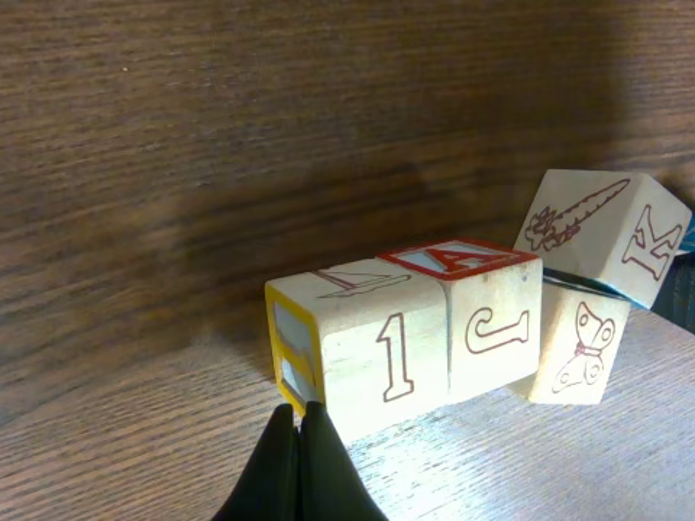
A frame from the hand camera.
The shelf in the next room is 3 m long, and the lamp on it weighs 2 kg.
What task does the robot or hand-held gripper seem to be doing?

It seems to be handling or arranging small wooden toy blocks on a table.

From the camera's point of view, is the surface at (674, 64) or the surface at (149, 80) farther away?

The surface at (674, 64).

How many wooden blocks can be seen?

There are four wooden blocks.

how much farther is the surface at (506, 459) compared to the surface at (275, 472)

0.108 m.

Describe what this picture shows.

A close view of pale wooden toy blocks with letters, a number and drawings on a dark wood-grain surface, with dark gripper tips at the edges.

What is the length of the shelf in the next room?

The shelf is 3 m long.

How far from the camera would you say the block near (487, 307) is?

0.107 m.

